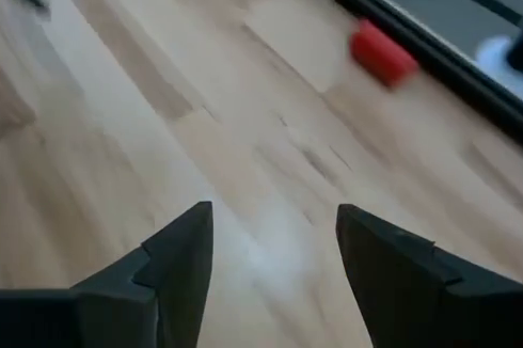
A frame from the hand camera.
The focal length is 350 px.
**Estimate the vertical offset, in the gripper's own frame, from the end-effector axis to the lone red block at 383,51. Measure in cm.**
Up 3.5 cm.

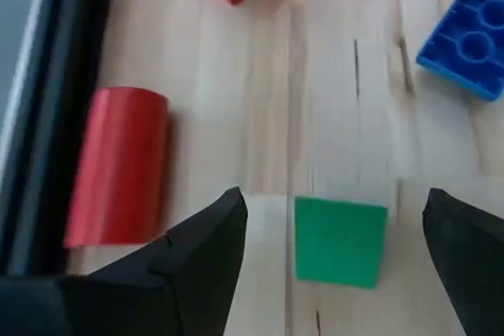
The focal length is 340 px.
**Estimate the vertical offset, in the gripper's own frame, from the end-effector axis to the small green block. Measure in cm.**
Down 1.4 cm.

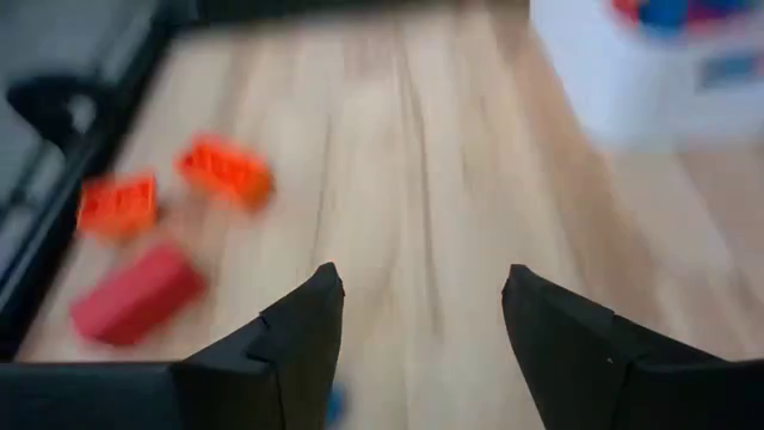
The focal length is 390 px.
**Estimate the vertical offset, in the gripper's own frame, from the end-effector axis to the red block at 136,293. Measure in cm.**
Down 5.0 cm.

